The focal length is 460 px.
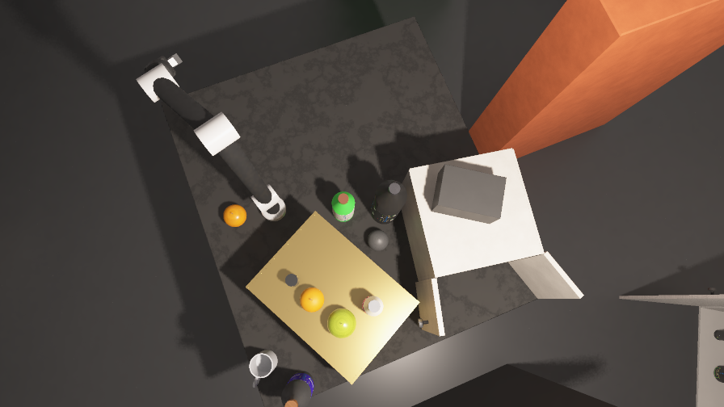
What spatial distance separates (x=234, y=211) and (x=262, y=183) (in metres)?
0.286

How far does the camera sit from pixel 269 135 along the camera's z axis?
5.044ft

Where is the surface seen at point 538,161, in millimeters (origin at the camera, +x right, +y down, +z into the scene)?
(923, -222, 2399)

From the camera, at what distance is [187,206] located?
7.454 feet

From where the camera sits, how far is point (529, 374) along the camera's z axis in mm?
1898

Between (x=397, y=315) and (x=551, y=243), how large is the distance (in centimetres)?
137.8

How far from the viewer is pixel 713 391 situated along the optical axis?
2.187m

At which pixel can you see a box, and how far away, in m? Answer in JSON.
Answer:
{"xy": [469, 194], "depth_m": 1.155}

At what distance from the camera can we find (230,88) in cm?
156.6

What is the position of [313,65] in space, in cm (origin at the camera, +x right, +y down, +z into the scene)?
(-16.7, -47.9, 159.6)

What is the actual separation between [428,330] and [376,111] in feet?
2.435

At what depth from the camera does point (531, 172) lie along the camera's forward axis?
2.385 metres

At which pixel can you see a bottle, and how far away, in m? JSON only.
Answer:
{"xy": [372, 306], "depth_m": 1.129}

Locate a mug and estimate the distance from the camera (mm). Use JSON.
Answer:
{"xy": [263, 365], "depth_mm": 1384}

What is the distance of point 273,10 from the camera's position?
251.2 cm

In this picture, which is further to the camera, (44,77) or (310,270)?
(44,77)

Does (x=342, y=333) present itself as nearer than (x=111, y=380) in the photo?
Yes

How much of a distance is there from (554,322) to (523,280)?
3.059 ft

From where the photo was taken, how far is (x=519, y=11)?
257.7 centimetres
